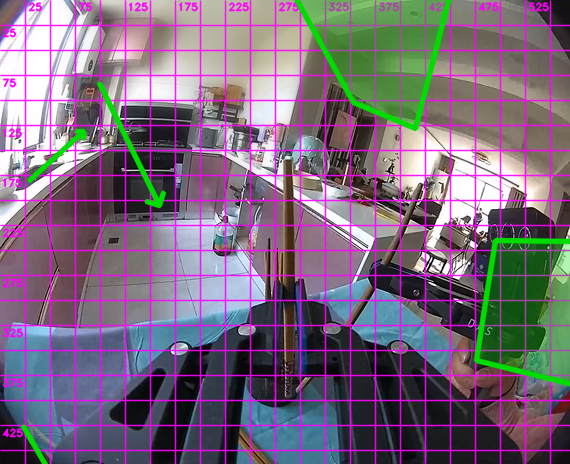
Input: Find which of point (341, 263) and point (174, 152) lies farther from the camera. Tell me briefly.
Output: Point (174, 152) is further away.
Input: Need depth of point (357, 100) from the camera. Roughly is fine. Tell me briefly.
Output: 3.3 meters from the camera.
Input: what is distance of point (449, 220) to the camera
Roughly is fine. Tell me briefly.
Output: The camera is 4.0 meters from point (449, 220).
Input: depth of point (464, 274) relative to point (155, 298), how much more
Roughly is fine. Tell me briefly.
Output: Around 1.6 meters, I think.
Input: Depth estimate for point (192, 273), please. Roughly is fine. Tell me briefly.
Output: Roughly 1.5 meters.
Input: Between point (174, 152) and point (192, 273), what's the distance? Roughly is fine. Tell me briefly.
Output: Looks like 1.2 meters.
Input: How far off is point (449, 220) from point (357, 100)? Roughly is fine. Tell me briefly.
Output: It comes to 3.3 meters.
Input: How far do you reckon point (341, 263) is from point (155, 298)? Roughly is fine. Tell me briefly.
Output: They're about 1.1 meters apart.
